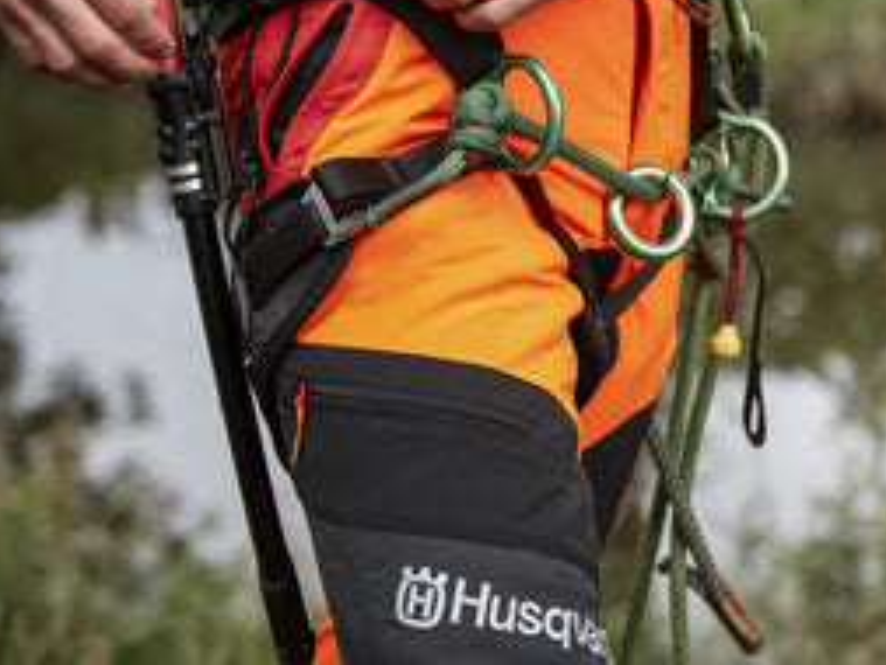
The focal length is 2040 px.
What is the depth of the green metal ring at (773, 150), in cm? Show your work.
Endpoints: (732, 113), (755, 219)
Real size ≈ 10.2 cm
Size in the image = √((755 - 732)² + (219 - 113)²) = 108 px
Distance = focal length × real size / size in the image = 2040 × 10.2 / 108 = 192.7 cm
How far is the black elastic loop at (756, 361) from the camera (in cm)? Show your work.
Endpoints: (754, 242), (754, 447)
Real size ≈ 21.2 cm
Size in the image = 447 - 242 = 205 px
Distance = focal length × real size / size in the image = 2040 × 21.2 / 205 = 211.0 cm
